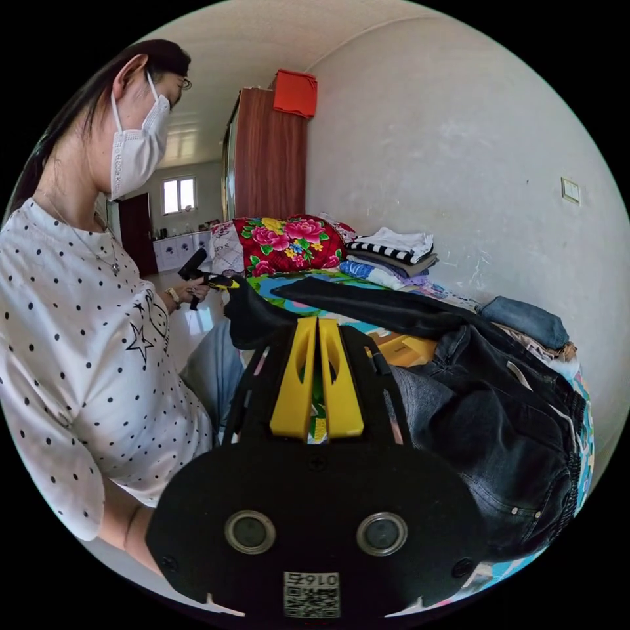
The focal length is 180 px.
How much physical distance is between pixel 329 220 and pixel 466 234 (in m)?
1.261

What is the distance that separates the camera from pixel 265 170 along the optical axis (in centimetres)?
170.1

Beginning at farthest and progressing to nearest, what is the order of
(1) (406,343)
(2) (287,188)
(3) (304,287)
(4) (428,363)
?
(2) (287,188) → (3) (304,287) → (1) (406,343) → (4) (428,363)

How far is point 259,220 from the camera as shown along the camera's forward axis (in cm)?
147.3

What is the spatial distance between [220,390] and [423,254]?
1437 millimetres

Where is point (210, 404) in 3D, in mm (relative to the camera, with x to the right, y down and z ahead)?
(-447, 368, 678)

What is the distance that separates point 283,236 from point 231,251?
45.5 cm

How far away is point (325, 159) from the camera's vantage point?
5.564 ft

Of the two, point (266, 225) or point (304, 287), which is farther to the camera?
point (266, 225)

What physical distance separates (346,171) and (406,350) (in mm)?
1955

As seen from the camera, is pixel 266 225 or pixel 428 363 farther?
pixel 266 225

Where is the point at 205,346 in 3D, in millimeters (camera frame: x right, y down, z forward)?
(-532, 130, 804)

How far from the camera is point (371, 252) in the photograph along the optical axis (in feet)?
3.868

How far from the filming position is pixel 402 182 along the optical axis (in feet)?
3.877

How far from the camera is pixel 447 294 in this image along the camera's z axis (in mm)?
1178

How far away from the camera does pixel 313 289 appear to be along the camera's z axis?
104.4cm

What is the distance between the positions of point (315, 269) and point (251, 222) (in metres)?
0.709

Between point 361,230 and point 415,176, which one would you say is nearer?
point 415,176

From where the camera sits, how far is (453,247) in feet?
3.496

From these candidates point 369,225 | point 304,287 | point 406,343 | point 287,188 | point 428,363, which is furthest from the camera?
point 287,188

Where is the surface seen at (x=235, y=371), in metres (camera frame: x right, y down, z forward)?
(-0.389, 0.256, 0.850)

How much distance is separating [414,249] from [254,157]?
6.544ft

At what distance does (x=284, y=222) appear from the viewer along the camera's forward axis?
62.32 inches
